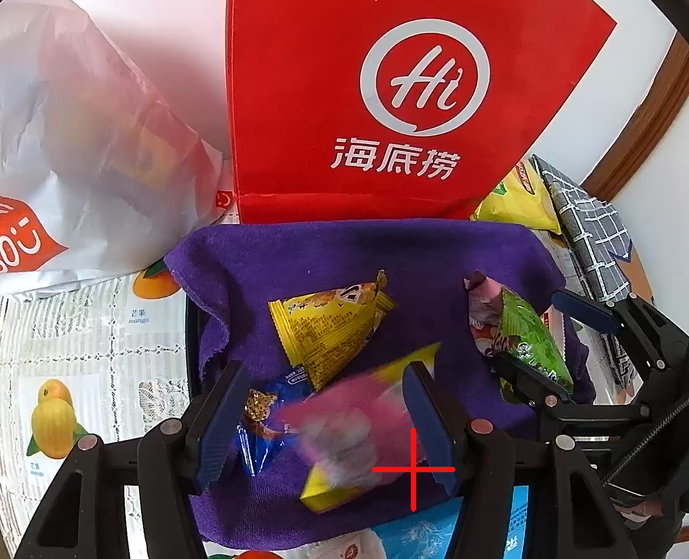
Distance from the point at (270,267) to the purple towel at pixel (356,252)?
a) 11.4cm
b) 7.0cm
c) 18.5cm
b
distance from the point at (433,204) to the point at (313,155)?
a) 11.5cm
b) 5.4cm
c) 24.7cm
a
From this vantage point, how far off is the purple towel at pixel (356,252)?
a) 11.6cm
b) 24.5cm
b
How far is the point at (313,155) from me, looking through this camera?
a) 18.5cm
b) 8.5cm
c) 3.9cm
a
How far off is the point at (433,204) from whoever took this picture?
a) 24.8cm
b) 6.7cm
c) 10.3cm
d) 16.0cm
a
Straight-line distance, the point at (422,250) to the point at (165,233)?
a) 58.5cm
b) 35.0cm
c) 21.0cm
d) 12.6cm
c
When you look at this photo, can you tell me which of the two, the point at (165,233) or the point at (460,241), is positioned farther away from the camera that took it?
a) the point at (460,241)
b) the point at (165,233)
a
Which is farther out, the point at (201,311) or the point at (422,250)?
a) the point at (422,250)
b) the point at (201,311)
a
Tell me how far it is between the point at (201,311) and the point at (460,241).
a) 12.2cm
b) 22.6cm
b
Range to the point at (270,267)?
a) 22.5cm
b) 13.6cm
a
